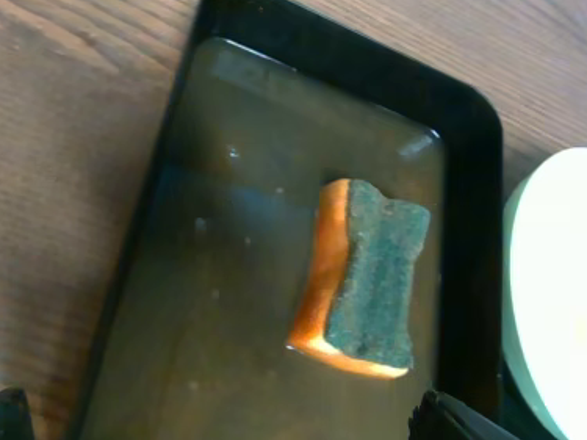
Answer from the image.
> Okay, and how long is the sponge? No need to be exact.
about 9 cm
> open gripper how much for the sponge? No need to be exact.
about 5 cm
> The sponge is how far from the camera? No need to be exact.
about 23 cm
